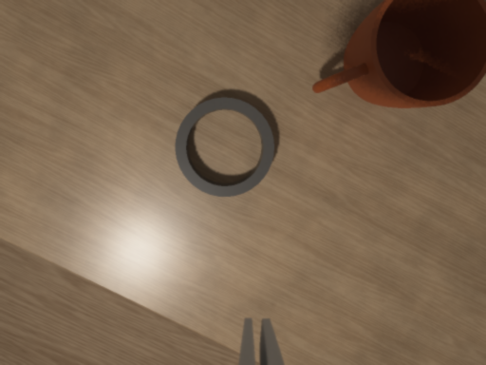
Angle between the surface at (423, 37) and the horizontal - 81 degrees
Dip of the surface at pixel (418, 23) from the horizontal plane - 83 degrees
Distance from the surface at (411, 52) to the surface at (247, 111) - 18 centimeters
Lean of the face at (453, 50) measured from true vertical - 3 degrees
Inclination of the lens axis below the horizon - 82 degrees
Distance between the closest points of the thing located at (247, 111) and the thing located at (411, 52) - 5 centimeters
